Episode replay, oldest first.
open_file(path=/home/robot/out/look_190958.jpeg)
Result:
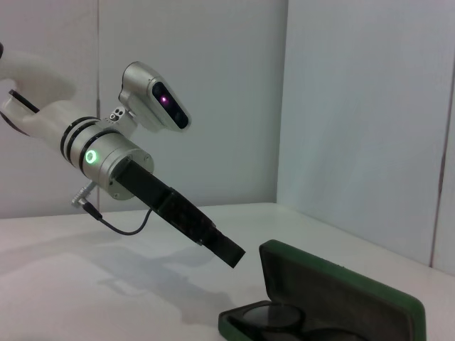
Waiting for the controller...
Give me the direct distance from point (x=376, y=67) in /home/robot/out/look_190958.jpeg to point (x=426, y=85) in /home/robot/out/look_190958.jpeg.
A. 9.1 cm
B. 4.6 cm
A.
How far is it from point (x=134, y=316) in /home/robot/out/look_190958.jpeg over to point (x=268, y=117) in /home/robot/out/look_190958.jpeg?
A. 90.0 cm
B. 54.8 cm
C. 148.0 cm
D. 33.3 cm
B.
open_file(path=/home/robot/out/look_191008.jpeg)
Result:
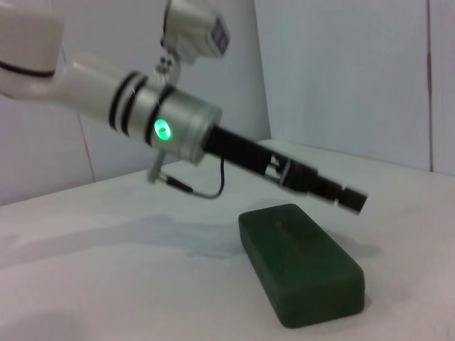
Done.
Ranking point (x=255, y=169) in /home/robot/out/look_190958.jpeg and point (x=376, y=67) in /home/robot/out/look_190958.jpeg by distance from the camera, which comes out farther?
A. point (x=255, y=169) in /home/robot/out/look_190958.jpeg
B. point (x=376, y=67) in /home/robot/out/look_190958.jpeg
A.
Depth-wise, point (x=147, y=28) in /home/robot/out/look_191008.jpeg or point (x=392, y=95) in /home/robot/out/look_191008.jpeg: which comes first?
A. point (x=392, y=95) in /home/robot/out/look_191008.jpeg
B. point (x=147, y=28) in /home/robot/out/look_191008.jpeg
A.
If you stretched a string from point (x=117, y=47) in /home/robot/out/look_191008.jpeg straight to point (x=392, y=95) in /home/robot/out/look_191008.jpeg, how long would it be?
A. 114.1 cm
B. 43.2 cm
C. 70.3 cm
B.
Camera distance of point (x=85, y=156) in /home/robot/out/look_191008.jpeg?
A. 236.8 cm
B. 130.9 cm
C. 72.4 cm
C.
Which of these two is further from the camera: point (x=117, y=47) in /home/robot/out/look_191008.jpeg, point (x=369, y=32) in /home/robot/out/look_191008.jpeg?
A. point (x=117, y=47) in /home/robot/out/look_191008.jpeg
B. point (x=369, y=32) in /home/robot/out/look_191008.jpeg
A.
